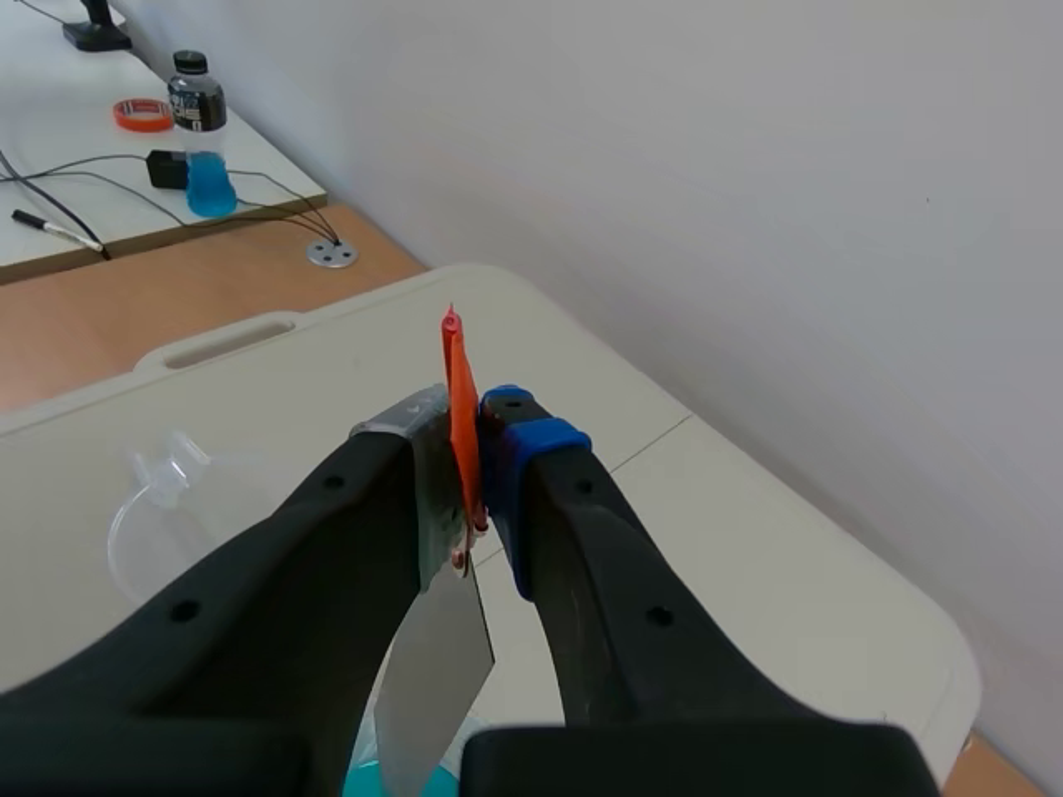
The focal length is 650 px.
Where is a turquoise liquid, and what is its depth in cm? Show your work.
Position in the image: (211, 198)
Opposite edges: (210, 153), (210, 216)
Span in pixels = 216 - 153 = 63 px
Actual span: about 9.0 cm
Depth = focal length * actual span / span in pixels = 650 * 9.0 / 63 = 92.9 cm
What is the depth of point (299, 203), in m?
1.045
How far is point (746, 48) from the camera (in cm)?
54.6
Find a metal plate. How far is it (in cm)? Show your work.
Position in the image: (323, 253)
Opposite edges: (306, 254), (357, 254)
Span in pixels = 357 - 306 = 51 px
Actual span: about 7.5 cm
Depth = focal length * actual span / span in pixels = 650 * 7.5 / 51 = 95.6 cm
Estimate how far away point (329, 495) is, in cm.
8.5
